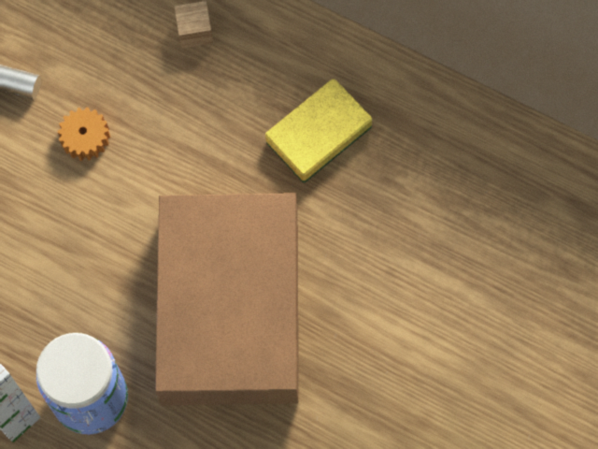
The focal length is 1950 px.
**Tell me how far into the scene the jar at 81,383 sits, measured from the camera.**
Maybe 186 centimetres.

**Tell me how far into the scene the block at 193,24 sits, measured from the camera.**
Maybe 207 centimetres.

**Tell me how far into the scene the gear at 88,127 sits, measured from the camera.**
Maybe 206 centimetres.

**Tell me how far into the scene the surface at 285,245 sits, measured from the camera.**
Maybe 196 centimetres.

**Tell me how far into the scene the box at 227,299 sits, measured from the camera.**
Maybe 195 centimetres.

